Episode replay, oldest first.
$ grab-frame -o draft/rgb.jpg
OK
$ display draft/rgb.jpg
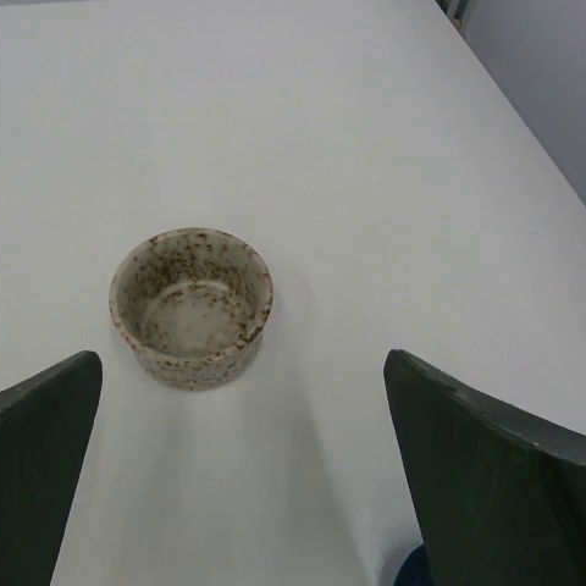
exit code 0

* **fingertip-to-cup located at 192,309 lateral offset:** 2.8 cm left
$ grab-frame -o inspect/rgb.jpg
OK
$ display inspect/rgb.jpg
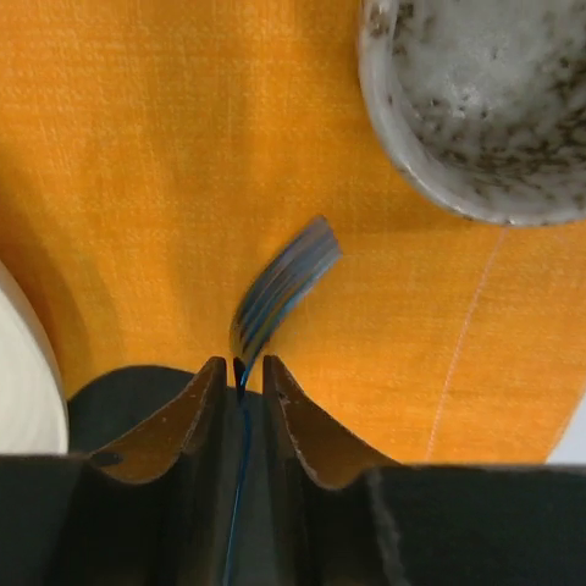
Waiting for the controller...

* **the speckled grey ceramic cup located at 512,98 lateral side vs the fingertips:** right
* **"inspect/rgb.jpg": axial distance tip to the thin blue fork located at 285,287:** 1.6 cm
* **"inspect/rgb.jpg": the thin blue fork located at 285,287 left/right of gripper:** right
